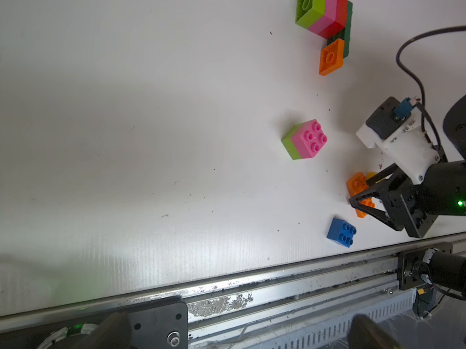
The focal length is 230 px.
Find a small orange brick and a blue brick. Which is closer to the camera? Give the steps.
Small orange brick: at (331, 62), depth: about 29.8 cm
Blue brick: at (342, 230), depth: about 33.2 cm
Comparison: 29.8 < 33.2
Answer: small orange brick
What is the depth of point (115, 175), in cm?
21.5
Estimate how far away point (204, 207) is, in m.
0.255
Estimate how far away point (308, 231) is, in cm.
32.6
